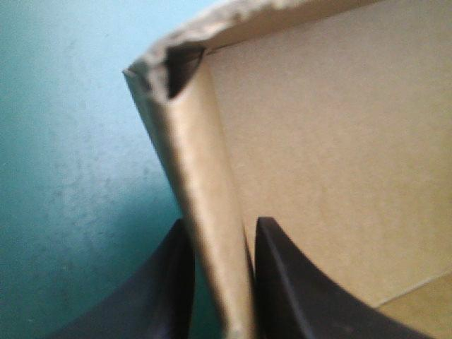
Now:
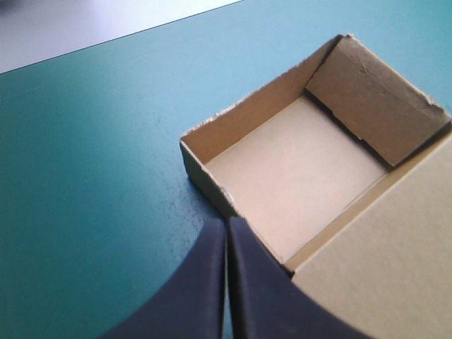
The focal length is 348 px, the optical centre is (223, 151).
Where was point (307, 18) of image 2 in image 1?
out of view
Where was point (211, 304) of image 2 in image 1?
on the gripper
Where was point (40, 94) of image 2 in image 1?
out of view
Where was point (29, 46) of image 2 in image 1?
out of view
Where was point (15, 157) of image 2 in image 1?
out of view
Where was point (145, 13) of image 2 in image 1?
out of view
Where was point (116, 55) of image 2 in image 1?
out of view
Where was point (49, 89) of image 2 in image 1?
out of view
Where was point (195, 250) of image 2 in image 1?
on the gripper
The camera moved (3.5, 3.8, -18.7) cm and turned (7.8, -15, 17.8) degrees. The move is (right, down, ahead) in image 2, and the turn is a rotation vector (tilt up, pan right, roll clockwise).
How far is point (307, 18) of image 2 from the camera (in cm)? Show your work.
In image 1: out of view, so can't triangulate
Depth ≈ 63.9 cm
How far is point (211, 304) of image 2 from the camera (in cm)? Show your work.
In image 1: it moves with the camera, so can't triangulate
Depth ≈ 6.9 cm
